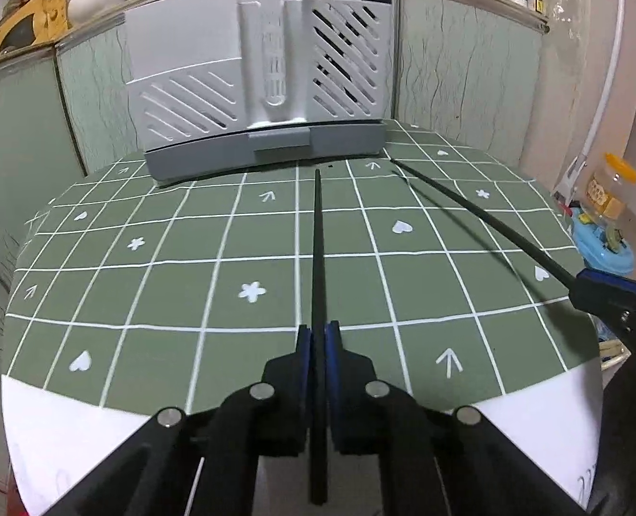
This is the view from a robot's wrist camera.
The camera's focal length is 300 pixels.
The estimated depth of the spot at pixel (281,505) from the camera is 3.1 in.
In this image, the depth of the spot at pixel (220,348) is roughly 5.2 in.
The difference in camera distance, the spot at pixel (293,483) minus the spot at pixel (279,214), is -4.9 in.
